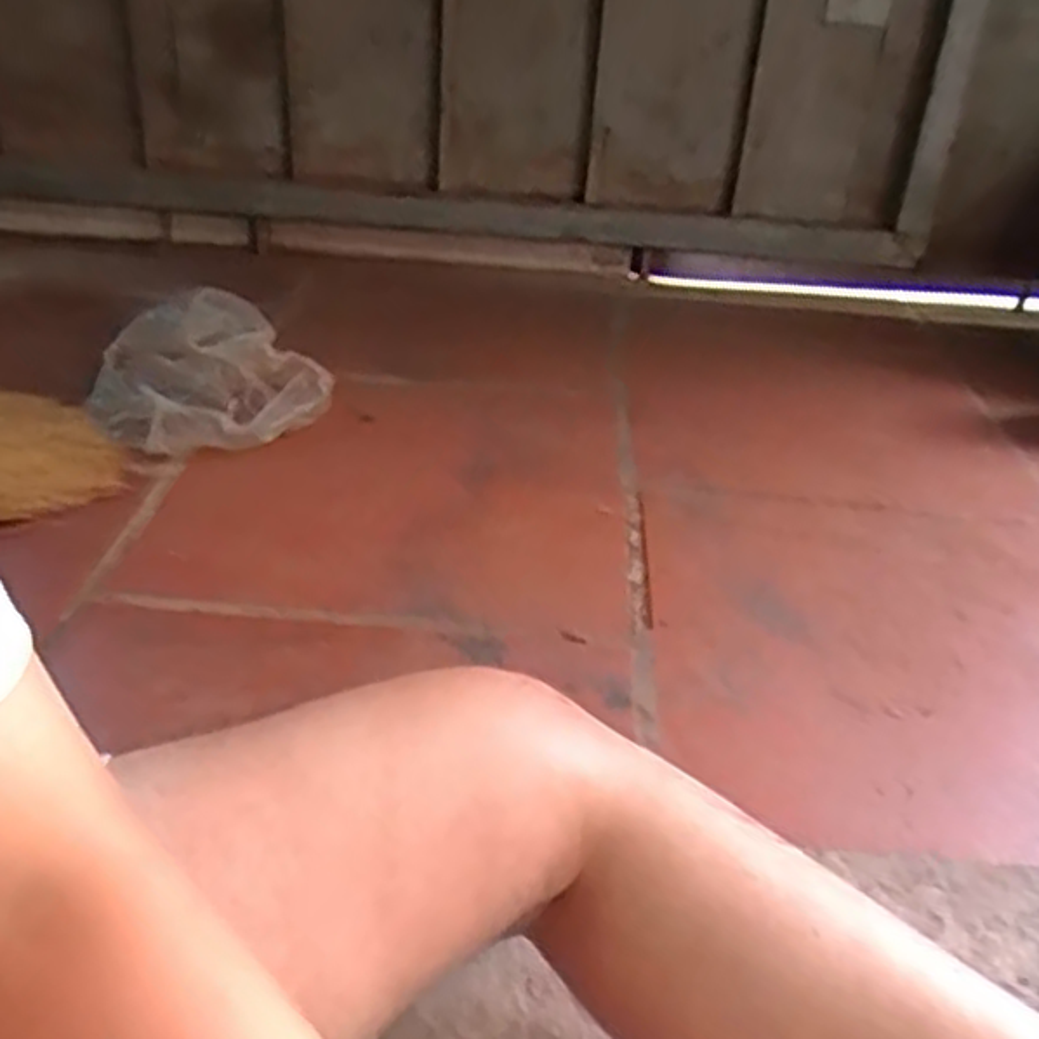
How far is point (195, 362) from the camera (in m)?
1.118
